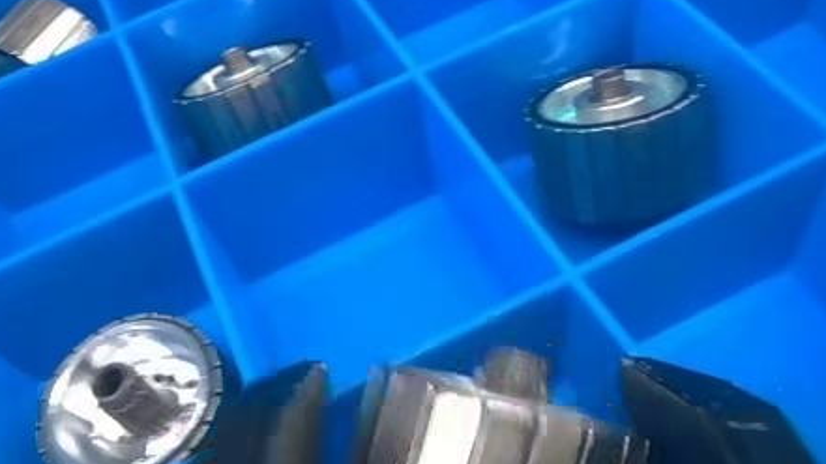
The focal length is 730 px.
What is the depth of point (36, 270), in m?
0.142
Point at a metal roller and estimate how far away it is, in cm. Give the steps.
Position in the image: (261, 90)
Edges: (183, 121), (315, 61)
Size in the image = √((315 − 183)² + (121 − 61)²) = 145 px
True size ≈ 3.3 cm
Depth = focal length × true size / size in the image = 730 × 3.3 / 145 = 16.6 cm
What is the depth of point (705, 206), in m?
0.117
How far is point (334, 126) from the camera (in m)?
0.145
